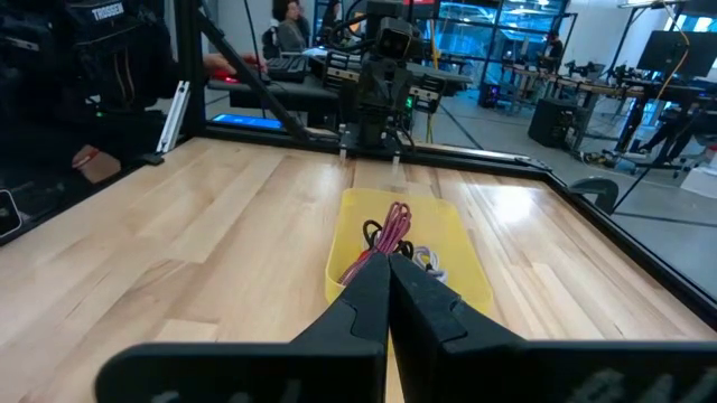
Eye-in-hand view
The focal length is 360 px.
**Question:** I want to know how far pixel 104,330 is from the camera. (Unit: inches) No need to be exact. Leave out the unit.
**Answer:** 11

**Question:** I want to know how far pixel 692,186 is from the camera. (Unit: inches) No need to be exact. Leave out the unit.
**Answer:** 135

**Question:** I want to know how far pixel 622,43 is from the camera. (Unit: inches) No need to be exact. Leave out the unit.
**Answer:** 161

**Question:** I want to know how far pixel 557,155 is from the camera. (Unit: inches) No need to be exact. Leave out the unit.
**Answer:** 158

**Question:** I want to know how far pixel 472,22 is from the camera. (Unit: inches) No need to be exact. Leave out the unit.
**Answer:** 184

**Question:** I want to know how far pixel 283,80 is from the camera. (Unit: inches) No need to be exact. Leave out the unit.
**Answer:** 45

